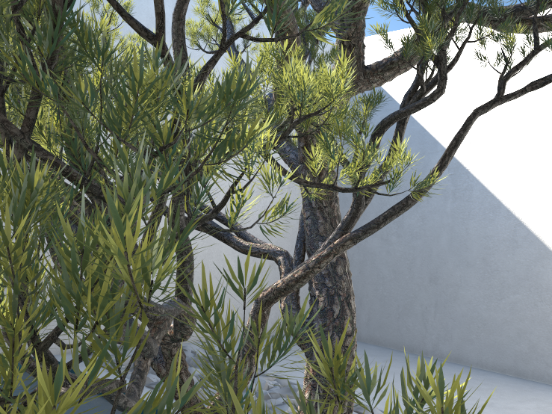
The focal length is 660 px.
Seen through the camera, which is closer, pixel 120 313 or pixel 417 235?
pixel 120 313

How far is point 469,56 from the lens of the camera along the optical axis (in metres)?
5.32

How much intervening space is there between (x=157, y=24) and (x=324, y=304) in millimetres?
1548

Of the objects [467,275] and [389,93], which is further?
[389,93]

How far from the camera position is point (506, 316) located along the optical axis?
4.94m

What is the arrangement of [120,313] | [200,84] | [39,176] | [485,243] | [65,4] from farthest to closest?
1. [485,243]
2. [200,84]
3. [65,4]
4. [39,176]
5. [120,313]

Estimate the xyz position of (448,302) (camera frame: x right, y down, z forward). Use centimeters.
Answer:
(138, 76, 529)

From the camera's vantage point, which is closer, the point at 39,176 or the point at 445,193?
the point at 39,176

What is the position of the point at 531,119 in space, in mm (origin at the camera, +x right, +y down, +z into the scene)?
(1868, -634, 4916)

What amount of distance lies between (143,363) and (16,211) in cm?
65

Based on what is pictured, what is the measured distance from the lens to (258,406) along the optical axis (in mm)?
307

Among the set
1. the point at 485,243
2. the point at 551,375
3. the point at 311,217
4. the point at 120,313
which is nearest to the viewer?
the point at 120,313

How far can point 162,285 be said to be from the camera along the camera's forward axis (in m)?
5.07

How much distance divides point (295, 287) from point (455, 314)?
3.96 metres

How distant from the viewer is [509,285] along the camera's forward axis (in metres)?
4.94

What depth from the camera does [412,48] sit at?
1.48 meters

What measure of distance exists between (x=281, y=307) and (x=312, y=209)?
1.05 ft

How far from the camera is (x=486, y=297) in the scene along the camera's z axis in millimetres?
5065

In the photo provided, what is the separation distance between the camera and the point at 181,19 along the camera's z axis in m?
1.03

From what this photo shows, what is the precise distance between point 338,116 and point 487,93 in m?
4.59

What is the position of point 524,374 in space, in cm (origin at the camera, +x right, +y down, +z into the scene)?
(181, 121, 481)

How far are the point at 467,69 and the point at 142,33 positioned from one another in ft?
16.9

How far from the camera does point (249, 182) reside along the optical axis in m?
0.60
